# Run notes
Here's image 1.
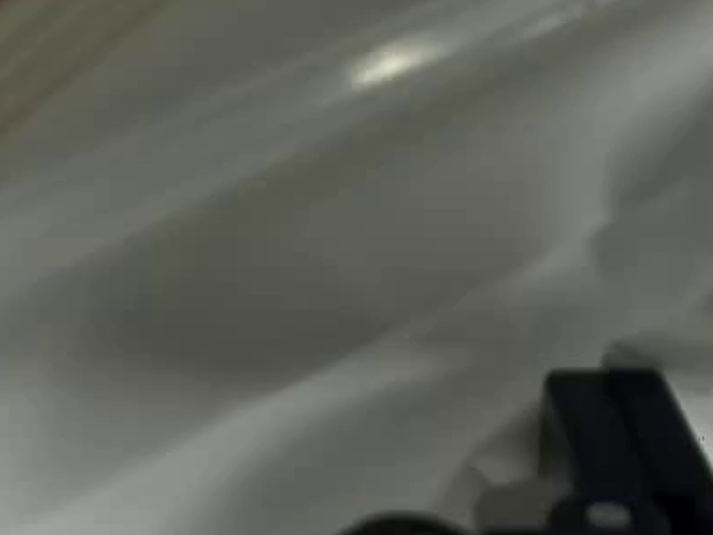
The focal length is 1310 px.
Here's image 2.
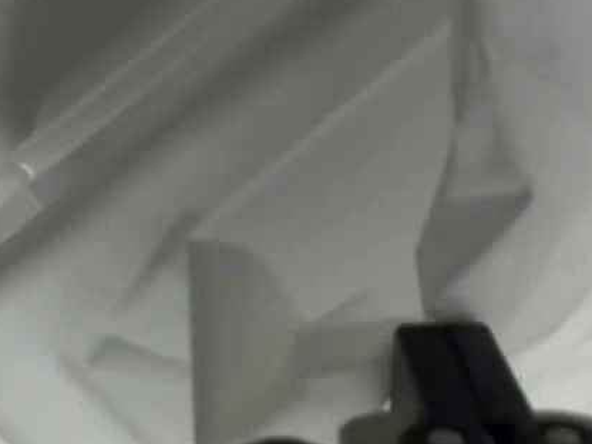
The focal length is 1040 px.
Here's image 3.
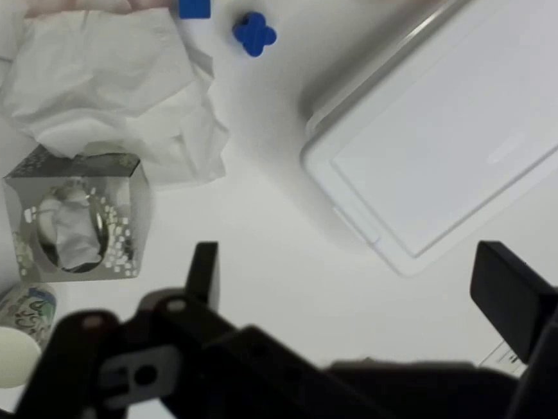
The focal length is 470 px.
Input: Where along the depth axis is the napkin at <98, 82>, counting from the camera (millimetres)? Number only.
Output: 450
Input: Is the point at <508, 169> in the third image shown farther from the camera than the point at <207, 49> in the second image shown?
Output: Yes.
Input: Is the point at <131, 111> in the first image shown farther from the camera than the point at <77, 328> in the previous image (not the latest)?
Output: Yes.
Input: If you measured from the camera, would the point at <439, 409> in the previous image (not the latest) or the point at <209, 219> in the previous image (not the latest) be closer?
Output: point at <439, 409> in the previous image (not the latest)
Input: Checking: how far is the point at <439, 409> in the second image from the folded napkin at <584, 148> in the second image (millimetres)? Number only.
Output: 65
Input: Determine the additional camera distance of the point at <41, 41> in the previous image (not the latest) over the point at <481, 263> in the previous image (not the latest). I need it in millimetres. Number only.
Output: 164
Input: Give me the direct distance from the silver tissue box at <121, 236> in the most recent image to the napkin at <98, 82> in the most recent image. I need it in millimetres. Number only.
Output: 152
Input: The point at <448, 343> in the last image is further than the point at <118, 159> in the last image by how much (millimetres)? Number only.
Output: 292
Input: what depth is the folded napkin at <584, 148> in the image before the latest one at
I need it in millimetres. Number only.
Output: 182
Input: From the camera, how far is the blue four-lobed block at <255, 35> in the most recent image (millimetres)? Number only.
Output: 481
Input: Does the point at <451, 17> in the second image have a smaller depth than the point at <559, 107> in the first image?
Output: No.
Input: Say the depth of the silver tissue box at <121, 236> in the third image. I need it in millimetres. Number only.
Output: 449
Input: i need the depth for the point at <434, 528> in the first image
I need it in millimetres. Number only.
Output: 122
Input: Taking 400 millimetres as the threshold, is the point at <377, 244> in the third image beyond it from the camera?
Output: Yes.
